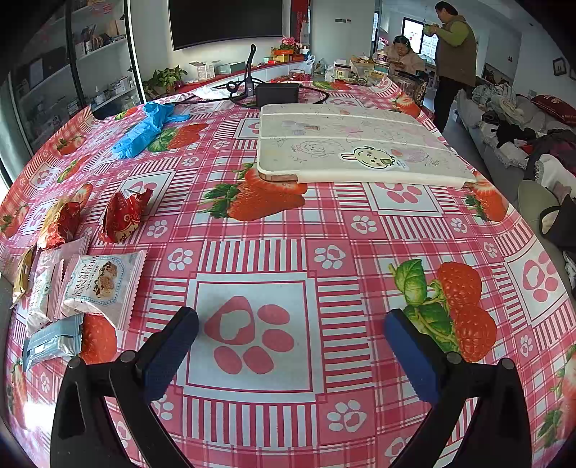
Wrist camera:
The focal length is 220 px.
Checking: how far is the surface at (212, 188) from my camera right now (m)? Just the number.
0.182

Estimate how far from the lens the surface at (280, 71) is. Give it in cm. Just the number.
232.7

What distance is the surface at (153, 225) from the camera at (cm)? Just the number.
15.7

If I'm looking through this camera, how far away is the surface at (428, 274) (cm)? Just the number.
13.3

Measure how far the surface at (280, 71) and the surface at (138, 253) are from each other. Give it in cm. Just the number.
324.6

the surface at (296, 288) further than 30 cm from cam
no

